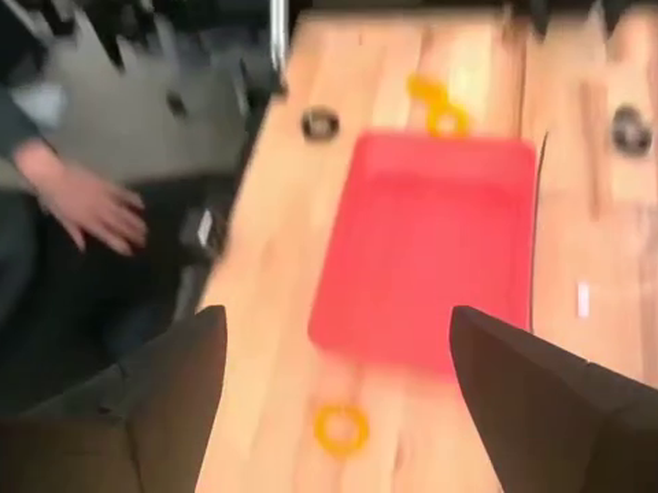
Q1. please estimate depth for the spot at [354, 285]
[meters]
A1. The camera is 0.491 m from the spot at [354, 285].

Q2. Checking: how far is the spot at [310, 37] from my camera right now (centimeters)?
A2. Close to 68.4 cm.

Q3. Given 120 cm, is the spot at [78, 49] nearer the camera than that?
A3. no

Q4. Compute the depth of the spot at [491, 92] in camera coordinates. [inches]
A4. I'd say 23.0 in.

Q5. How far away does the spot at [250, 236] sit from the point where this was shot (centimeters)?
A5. 54.0 cm, roughly.

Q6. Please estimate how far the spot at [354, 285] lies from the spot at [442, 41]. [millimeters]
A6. My estimate is 387 mm.

